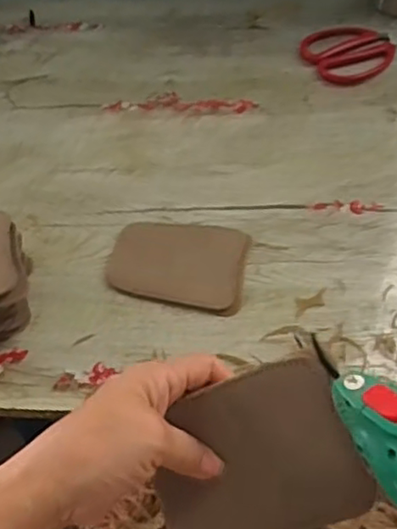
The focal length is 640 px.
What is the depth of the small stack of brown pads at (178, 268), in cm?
56.9
